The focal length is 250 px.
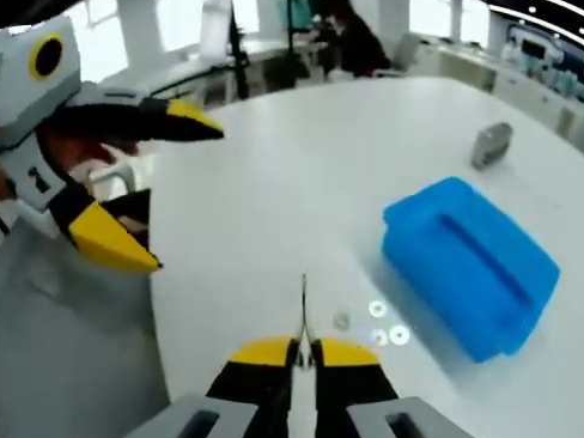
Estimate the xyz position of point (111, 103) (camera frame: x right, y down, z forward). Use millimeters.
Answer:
(-134, -83, 137)

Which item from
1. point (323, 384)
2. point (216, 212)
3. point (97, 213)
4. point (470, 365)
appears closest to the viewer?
point (323, 384)

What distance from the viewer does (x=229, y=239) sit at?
0.280 m

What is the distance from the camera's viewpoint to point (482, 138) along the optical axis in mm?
304

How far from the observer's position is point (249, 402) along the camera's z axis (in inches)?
2.21

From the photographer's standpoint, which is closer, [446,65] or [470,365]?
[470,365]

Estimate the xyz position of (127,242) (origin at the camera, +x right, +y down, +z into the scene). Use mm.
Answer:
(-79, 12, 103)

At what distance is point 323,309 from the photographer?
21.1 centimetres

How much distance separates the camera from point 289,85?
2.046m

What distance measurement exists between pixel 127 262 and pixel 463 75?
12.016 ft

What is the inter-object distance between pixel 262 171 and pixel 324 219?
5.31 inches

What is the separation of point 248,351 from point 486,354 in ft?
0.607

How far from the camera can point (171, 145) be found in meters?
0.488

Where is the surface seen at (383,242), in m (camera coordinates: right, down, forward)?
(0.089, 0.023, 0.236)

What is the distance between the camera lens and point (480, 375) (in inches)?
5.47

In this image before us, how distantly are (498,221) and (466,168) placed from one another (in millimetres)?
181

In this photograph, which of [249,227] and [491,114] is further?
[491,114]

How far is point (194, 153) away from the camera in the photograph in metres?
0.440

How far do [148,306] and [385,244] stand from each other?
0.260m

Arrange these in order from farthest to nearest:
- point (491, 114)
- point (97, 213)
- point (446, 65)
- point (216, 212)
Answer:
point (446, 65)
point (491, 114)
point (216, 212)
point (97, 213)

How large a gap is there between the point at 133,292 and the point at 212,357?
0.121 metres

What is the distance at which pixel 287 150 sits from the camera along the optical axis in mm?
410
